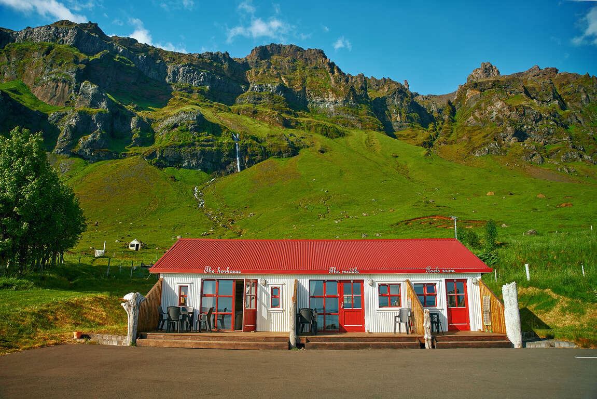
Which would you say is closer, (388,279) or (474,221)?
(388,279)

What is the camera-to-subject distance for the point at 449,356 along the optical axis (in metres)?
14.8

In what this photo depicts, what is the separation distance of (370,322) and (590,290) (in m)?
14.6

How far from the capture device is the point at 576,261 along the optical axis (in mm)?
31125

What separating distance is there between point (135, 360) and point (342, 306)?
448 inches

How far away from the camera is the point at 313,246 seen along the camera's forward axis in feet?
83.4

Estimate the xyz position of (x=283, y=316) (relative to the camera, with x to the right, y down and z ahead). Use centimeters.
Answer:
(-86, 665, 2105)

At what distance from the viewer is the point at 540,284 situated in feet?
85.5

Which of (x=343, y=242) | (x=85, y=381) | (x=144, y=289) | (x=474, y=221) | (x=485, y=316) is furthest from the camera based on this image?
(x=474, y=221)

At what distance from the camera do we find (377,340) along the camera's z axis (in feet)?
58.3

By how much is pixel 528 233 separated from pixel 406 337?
1943 inches

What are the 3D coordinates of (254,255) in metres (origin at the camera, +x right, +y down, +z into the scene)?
(-2.79, 3.60, 23.61)

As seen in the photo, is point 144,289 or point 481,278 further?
point 144,289

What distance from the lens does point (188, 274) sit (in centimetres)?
2159

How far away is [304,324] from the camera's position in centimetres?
2053

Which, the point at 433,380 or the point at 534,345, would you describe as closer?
the point at 433,380

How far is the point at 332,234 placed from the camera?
70125mm

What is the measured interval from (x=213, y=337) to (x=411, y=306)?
1084cm

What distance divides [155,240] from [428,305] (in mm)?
67027

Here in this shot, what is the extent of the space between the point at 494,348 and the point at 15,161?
38.5 metres

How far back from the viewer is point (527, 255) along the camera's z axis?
34.5 metres

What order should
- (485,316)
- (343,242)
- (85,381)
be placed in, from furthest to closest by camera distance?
(343,242) > (485,316) > (85,381)

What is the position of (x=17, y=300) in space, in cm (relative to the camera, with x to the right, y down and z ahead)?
(-1690, 606, 2216)
